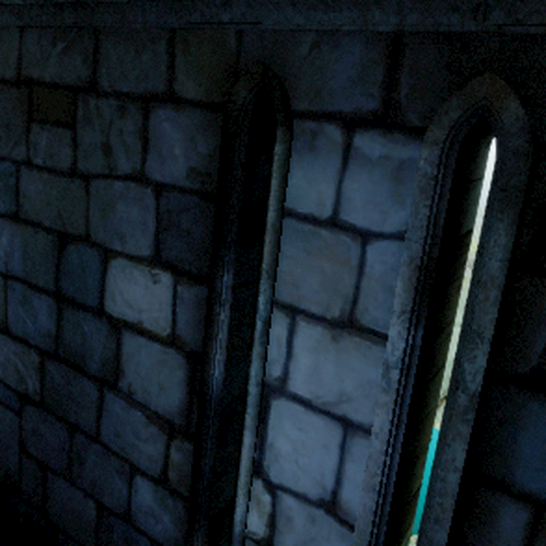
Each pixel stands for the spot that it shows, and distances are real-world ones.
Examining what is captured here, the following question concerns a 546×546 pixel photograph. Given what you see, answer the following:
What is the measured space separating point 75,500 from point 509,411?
3.07 metres

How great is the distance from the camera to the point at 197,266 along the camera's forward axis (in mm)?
3186

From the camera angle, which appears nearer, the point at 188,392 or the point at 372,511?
the point at 372,511

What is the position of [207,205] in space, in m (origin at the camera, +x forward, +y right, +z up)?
(3.07, -0.36, 0.36)

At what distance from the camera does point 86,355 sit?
3.83m

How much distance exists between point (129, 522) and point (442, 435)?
7.45 feet

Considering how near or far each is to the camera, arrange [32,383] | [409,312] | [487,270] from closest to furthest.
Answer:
1. [487,270]
2. [409,312]
3. [32,383]

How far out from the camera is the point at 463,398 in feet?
8.58

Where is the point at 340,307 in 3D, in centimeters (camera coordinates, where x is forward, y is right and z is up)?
(281, 29, -15)

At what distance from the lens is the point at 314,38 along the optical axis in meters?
2.59

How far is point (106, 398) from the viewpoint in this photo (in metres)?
3.81

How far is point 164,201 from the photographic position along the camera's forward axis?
3.21m

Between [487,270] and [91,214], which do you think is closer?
[487,270]

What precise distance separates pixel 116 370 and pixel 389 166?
2.15m

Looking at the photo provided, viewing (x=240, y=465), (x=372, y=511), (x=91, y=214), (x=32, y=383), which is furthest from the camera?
(x=32, y=383)

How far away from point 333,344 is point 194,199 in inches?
40.1

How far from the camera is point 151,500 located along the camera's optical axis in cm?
379

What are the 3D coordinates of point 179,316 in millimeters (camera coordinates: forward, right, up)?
(3325, -542, -240)

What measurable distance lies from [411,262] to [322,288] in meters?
0.44

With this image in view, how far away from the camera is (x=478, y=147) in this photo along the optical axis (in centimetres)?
272

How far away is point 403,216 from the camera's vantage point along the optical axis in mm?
2577

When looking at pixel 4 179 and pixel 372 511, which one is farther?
pixel 4 179

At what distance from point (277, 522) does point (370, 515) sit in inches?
22.5
